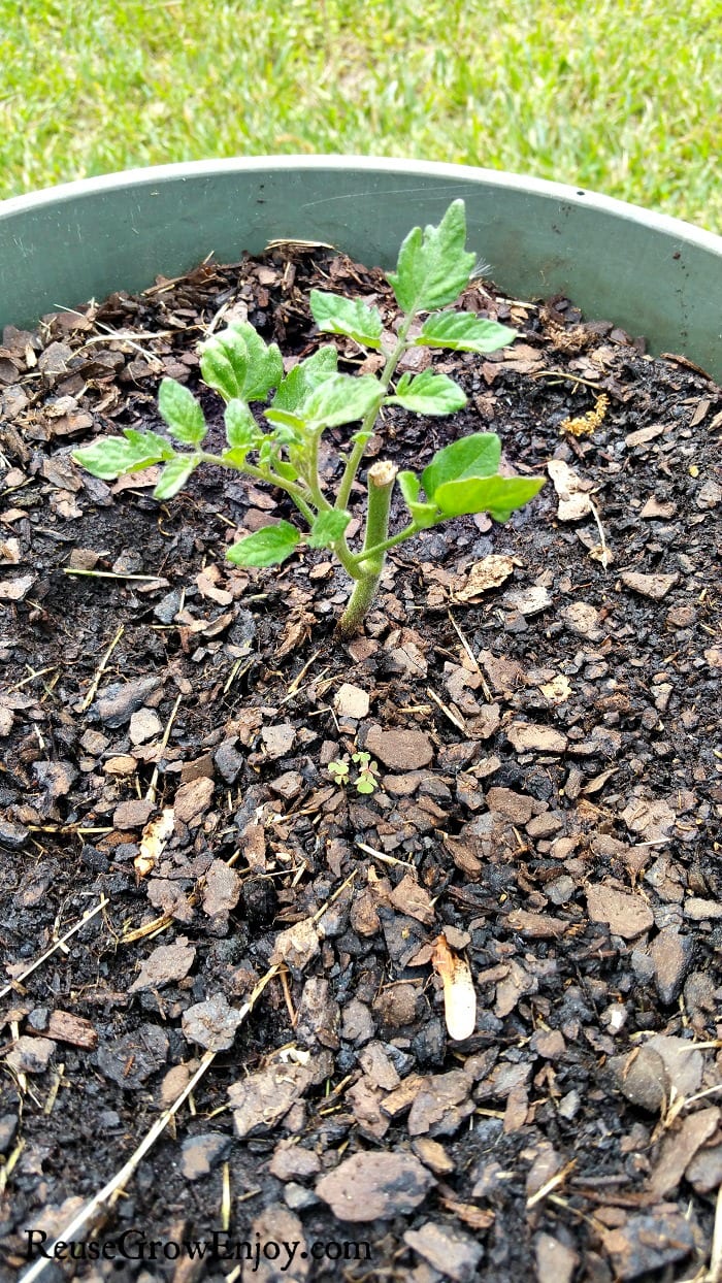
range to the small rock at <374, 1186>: 35.5 cm
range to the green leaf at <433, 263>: 37.5 cm
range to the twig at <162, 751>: 44.7 cm
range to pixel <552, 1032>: 38.3 cm
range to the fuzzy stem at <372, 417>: 38.0 cm
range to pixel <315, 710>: 44.8 cm
